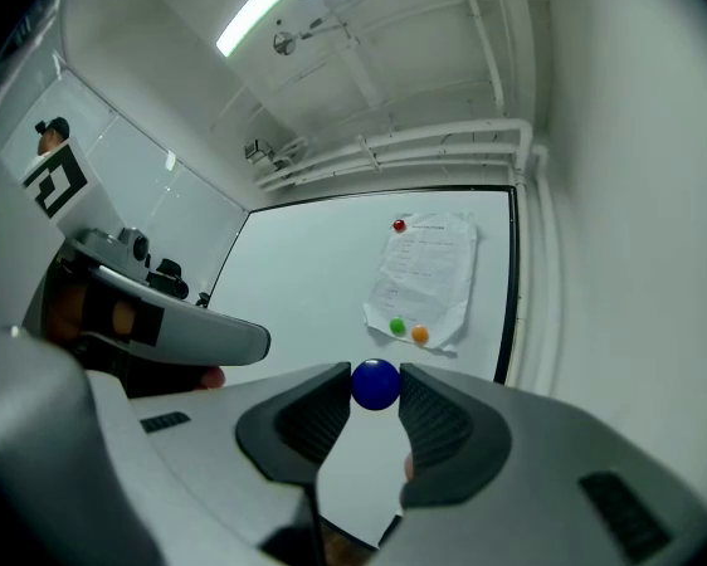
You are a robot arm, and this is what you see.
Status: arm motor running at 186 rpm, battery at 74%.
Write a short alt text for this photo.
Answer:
A gripper holds a small round object in front of a whiteboard with a sheet of paper pinned to it.
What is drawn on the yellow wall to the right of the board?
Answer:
The wall to the right of the board is white, not yellow, and nothing is drawn on it.
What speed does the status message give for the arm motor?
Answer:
The arm motor is running at 186 rpm.
Compute the depth of the spot at pixel 367,125 in camera coordinates. A rough figure will do. Tell me briefly.
Answer:
Depth: 6 feet.
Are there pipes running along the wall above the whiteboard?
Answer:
Yes, there are.
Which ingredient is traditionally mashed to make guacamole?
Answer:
Avocado
